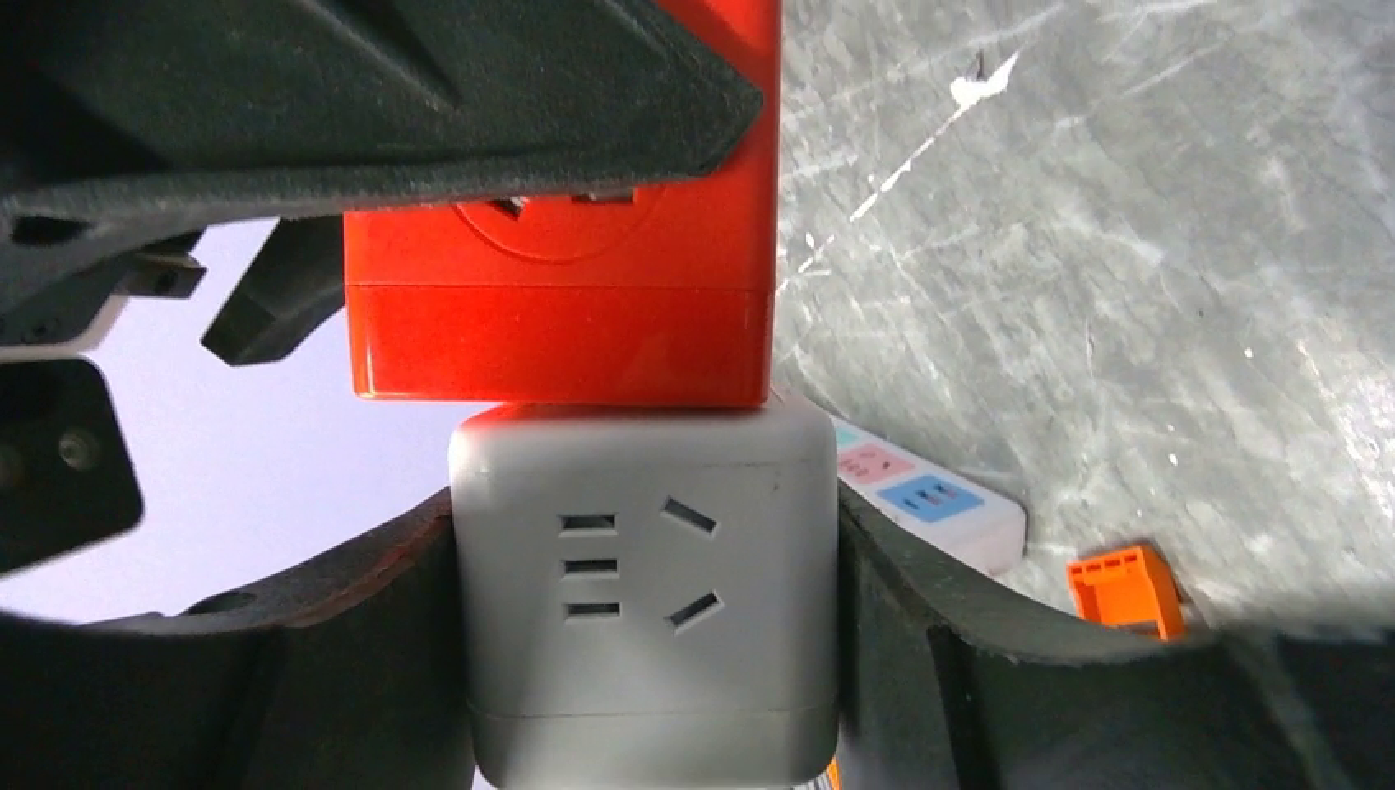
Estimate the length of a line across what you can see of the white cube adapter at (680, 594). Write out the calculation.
True size ~ 5.3 cm
Opposite edges: (465, 603), (834, 589)
Size in the image = sqrt((834 - 465)**2 + (603 - 589)**2) = 369 px
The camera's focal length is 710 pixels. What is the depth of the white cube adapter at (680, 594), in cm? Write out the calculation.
Distance = focal length * true size / size in the image = 710 * 5.3 / 369 = 10.2 cm
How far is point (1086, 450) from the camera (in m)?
0.267
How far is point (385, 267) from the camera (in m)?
0.094
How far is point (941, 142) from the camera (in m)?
0.289
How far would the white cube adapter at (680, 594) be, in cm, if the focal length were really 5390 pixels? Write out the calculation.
Distance = focal length * true size / size in the image = 5390 * 5.3 / 369 = 77.4 cm
